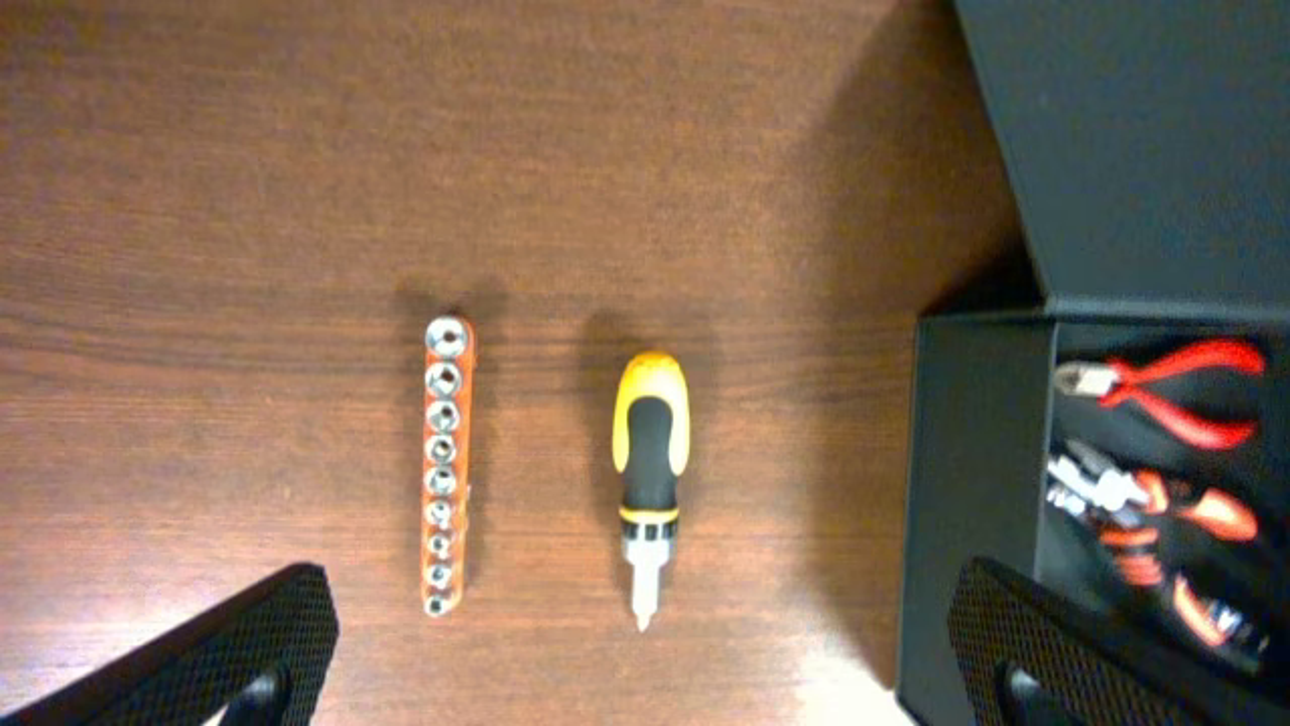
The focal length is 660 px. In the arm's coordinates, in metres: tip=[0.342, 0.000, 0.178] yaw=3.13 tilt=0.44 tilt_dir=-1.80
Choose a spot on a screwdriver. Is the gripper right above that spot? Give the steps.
Screwdriver: pixel (652, 410)
Where the gripper would land: (601, 431)
Gap right in the image ≈ 0.019 m
Gap up in the image ≈ 0.012 m
Image right, in the arm's axes = (cos(yaw), sin(yaw)) = (cos(3.13), sin(3.13)) = (-1.000, 0.012)
Image up, in the arm's axes = (-sin(yaw), cos(yaw)) = (-0.012, -1.000)
Move = gap right × image right + gap up × image up = 0.019 × (-1.000, 0.012) + 0.012 × (-0.012, -1.000) = (-0.019, -0.012) m
Goal = tip + move = (0.342, 0.000) + (-0.019, -0.012) = (0.323, -0.012) m
Length of the move = √((-0.019)² + (-0.012)²) = 0.022 m
Lined up (within 0.02 m)? 0.022 ≥ 0.02, so no
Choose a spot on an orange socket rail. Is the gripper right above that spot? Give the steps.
Orange socket rail: pixel (450, 333)
Where the gripper would land: (601, 431)
Gap right in the image ≈ -0.060 m
Gap up in the image ≈ 0.041 m
Image right, in the arm's axes = (cos(yaw), sin(yaw)) = (cos(3.13), sin(3.13)) = (-1.000, 0.012)
Image up, in the arm's axes = (-sin(yaw), cos(yaw)) = (-0.012, -1.000)
Move = gap right × image right + gap up × image up = -0.060 × (-1.000, 0.012) + 0.041 × (-0.012, -1.000) = (0.060, -0.042) m
Goal = tip + move = (0.342, 0.000) + (0.060, -0.042) = (0.402, -0.042) m
Length of the move = √(0.060² + (-0.042)²) = 0.073 m
Lined up (within 0.02 m)? 0.073 ≥ 0.02, so no
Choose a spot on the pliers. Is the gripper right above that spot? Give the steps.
Pliers: pixel (1109, 380)
Where the gripper would land: (601, 431)
Gap right in the image ≈ 0.233 m
Gap up in the image ≈ 0.024 m
Image right, in the arm's axes = (cos(yaw), sin(yaw)) = (cos(3.13), sin(3.13)) = (-1.000, 0.012)
Image up, in the arm's axes = (-sin(yaw), cos(yaw)) = (-0.012, -1.000)
Move = gap right × image right + gap up × image up = 0.233 × (-1.000, 0.012) + 0.024 × (-0.012, -1.000) = (-0.233, -0.021) m
Goal = tip + move = (0.342, 0.000) + (-0.233, -0.021) = (0.109, -0.021) m
Length of the move = √((-0.233)² + (-0.021)²) = 0.234 m
Lined up (within 0.02 m)? 0.234 ≥ 0.02, so no
